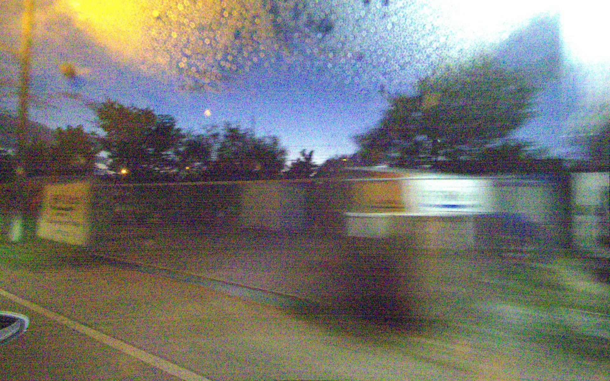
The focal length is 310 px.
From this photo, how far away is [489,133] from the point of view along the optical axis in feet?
45.6

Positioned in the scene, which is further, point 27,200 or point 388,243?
point 27,200

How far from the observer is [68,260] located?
7.42 meters

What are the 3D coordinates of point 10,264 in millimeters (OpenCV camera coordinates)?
(-6504, 1460, 6893)

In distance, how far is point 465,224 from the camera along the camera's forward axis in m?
4.01

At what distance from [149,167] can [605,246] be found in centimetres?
2913

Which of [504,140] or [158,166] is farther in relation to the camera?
[158,166]

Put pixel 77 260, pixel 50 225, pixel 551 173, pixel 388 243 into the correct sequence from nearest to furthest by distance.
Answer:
pixel 388 243 < pixel 77 260 < pixel 50 225 < pixel 551 173

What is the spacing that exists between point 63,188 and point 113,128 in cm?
2224

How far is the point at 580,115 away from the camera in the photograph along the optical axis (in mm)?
5757

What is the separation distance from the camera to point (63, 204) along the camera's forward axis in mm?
9143

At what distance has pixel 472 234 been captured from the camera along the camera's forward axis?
4.06 m

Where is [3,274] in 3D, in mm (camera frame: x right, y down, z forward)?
(-6007, 1502, 6208)

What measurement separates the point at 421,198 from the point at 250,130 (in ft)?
66.8

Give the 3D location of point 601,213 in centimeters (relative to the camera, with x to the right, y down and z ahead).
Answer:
(834, 46, 878)

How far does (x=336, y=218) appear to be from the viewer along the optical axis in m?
4.21

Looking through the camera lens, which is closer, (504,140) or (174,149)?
(504,140)

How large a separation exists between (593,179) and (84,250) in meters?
14.5

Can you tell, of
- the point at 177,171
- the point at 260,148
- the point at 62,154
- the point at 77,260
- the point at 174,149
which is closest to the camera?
the point at 77,260

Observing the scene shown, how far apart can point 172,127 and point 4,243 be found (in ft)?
69.9

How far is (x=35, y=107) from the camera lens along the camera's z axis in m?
9.48

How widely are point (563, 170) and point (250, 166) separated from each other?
16870mm

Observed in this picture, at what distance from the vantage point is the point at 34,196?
36.3ft
